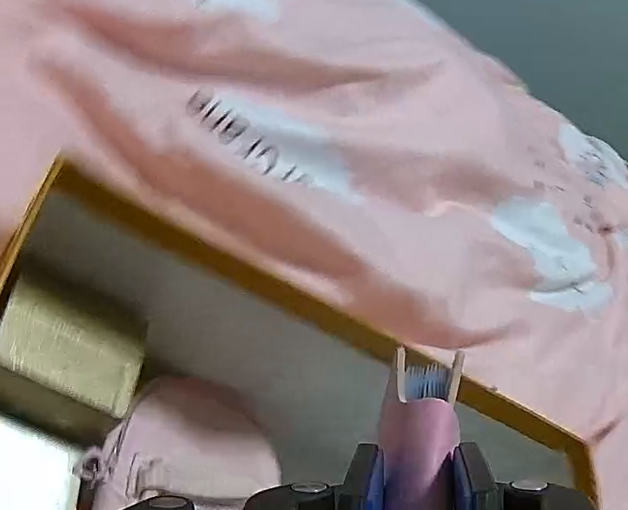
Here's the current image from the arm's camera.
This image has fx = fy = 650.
point-to-point distance the pink card holder seen at x=419, y=446–the gold box seen at x=67, y=350 (cm): 14
point-to-point distance pixel x=300, y=101–the open orange box seen at x=267, y=281 (cm): 31
point-to-point distance the pink pouch seen at x=188, y=454–pixel x=578, y=210 (cm): 66
point-to-point distance pixel x=538, y=174–pixel x=364, y=367 (cm): 52
point-to-point distance pixel x=567, y=453–pixel x=155, y=58 (cm): 36
depth at the pink card holder seen at x=419, y=446 (cm): 13
estimated depth of the pink pouch seen at x=188, y=454 (cm): 26
